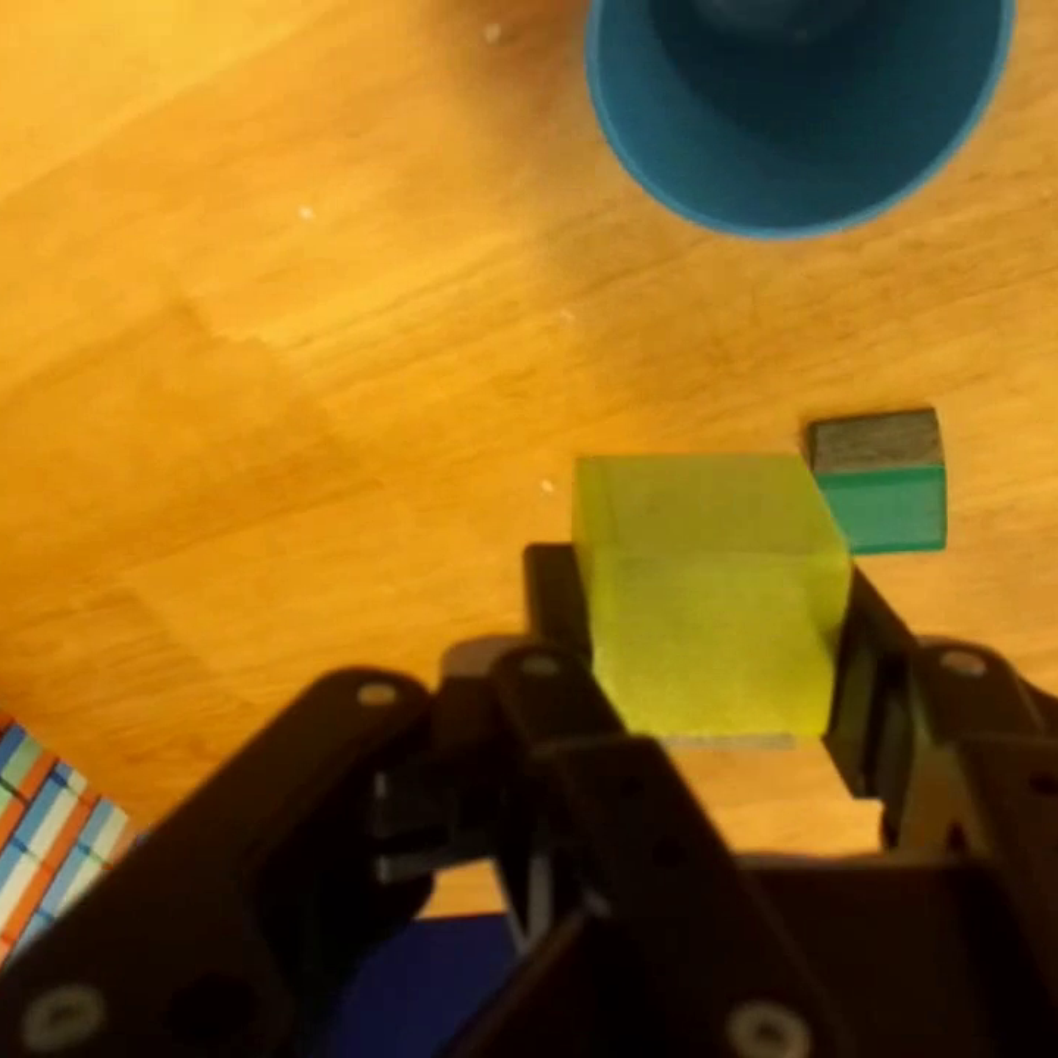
Let's figure out how wide the yellow block at 714,601 is. Round it. Answer in a sentence. The span of the yellow block at 714,601 from edge to edge is 4 centimeters.
ok so the cup and the green block at 889,506, which one is further away from the camera in this shot
Answer in a sentence. Of the pair the cup and the green block at 889,506, the one farther out is the green block.
How far does the cup at 795,204 sit from the green block at 889,506? Round it. Answer in a sentence. Going straight from the green block at 889,506 to the cup covers 14 centimeters.
